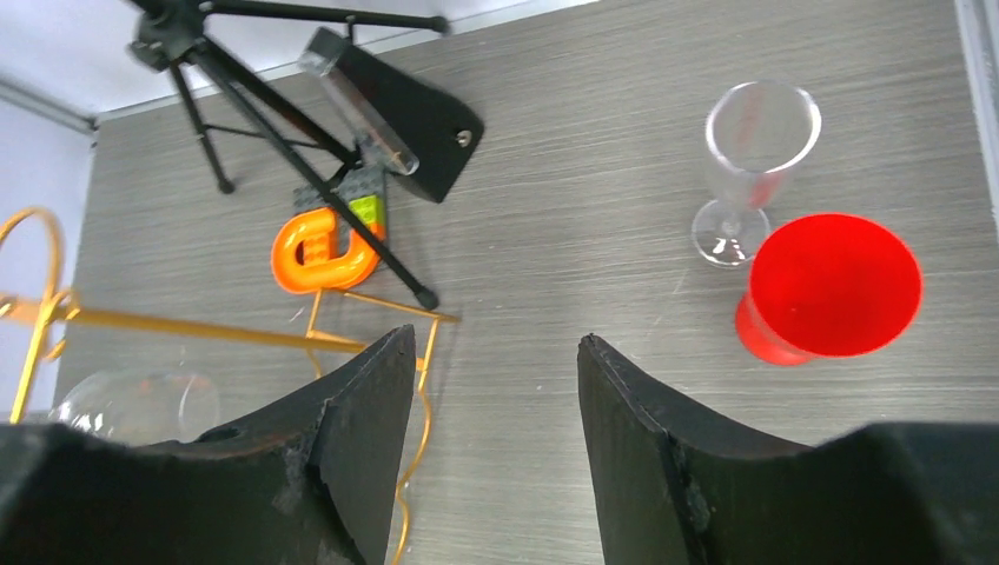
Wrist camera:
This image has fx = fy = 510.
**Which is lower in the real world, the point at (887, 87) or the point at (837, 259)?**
The point at (887, 87).

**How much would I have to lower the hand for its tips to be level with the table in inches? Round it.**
14 inches.

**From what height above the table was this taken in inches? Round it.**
19 inches.

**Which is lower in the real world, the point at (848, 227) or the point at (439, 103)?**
The point at (439, 103).

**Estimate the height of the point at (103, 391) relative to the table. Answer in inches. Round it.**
9 inches.

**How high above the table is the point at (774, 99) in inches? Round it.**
8 inches.

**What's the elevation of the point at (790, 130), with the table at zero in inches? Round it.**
8 inches.

